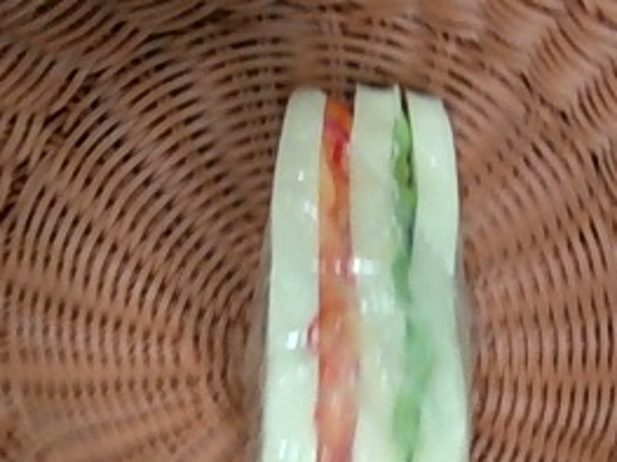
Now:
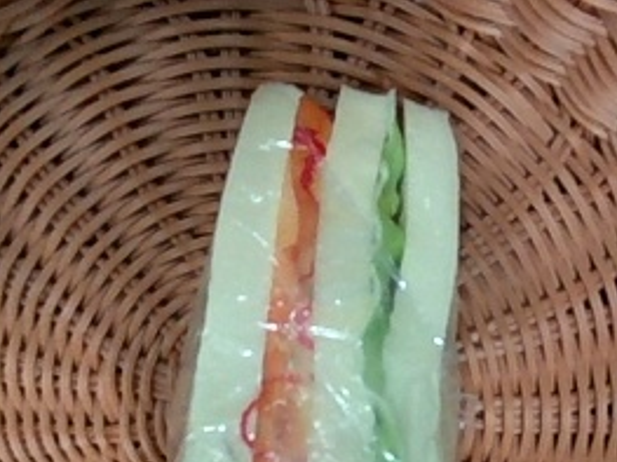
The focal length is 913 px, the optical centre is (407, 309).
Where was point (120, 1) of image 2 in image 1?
[178, 39]
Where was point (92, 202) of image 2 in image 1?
[166, 201]
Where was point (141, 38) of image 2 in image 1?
[196, 67]
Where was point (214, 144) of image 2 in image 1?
[260, 144]
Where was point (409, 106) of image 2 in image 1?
[410, 97]
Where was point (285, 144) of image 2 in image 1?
[318, 134]
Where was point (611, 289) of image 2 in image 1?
[587, 233]
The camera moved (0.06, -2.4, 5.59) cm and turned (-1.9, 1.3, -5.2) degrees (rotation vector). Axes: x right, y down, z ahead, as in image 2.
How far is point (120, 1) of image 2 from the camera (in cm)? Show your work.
Match in image 1: (178, 39)
Lens distortion: small
Corrected for the turn = (178, 39) rotated by (1.9, -1.3, 5.2) degrees = (181, -17)
Disparity in x = 181 − 120 = 61 px
Pixels from centre = 181 − 407 = -226 px
Depth = (focal length × move right − pixels from centre × move ahead) ÷ disparity = (913 × 0.06 − (-226) × 5.59) ÷ 61 = (54.78 − (-1263.34)) ÷ 61 = 1318.12 ÷ 61 = 21.6 cm
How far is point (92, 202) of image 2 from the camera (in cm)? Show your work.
Match in image 1: (166, 201)
Lens distortion: small
Corrected for the turn = (166, 201) rotated by (1.9, -1.3, 5.2) degrees = (155, 147)
Disparity in x = 155 − 92 = 63 px
Pixels from centre = 155 − 407 = -252 px
Depth = (focal length × move right − pixels from centre × move ahead) ÷ disparity = (913 × 0.06 − (-252) × 5.59) ÷ 63 = (54.78 − (-1408.68)) ÷ 63 = 1463.46 ÷ 63 = 23.2 cm
